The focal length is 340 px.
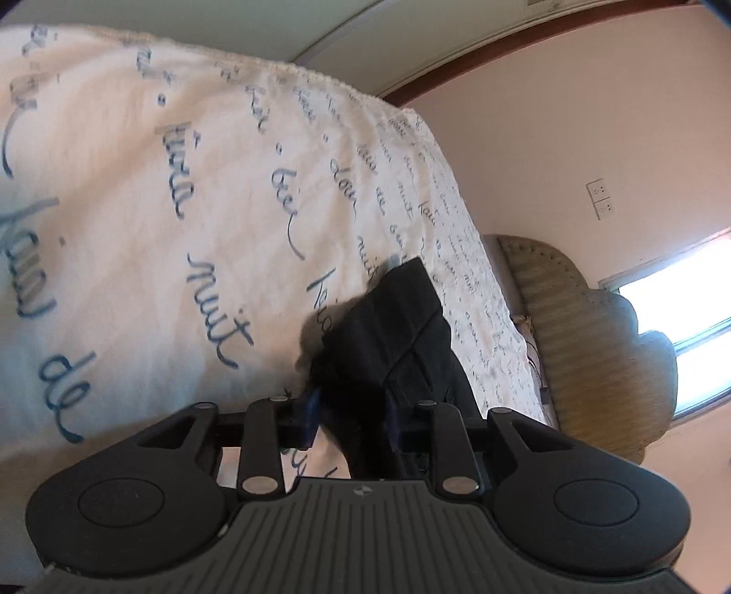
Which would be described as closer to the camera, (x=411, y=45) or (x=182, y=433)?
(x=182, y=433)

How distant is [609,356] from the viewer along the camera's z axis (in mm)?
1309

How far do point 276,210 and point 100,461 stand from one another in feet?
0.465

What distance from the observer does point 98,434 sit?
0.229 feet

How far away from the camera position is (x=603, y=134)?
1.030m

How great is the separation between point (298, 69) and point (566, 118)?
1386mm

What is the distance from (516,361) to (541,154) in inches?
41.28

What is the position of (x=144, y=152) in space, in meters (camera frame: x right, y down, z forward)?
(-0.085, -0.061, 0.103)

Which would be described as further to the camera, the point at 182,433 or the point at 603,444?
the point at 603,444

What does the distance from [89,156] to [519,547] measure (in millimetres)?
159

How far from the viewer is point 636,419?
1336mm

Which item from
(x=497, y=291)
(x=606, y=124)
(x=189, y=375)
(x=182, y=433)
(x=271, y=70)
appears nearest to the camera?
(x=182, y=433)

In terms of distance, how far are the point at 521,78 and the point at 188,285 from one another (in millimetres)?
1568

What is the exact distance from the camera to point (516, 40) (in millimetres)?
983

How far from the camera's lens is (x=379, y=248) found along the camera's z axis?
25.5 centimetres

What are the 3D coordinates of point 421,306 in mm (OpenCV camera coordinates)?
(44, 0, 245)

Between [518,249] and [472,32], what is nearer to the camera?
[472,32]

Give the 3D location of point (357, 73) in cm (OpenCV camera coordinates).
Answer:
(-0.8, -79.2, 95.3)

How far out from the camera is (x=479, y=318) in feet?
1.550

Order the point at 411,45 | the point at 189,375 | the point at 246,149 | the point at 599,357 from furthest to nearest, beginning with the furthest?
the point at 599,357
the point at 411,45
the point at 246,149
the point at 189,375

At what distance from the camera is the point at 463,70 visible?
114.9 cm

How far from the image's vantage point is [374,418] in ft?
0.504

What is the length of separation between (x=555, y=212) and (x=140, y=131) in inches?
59.80
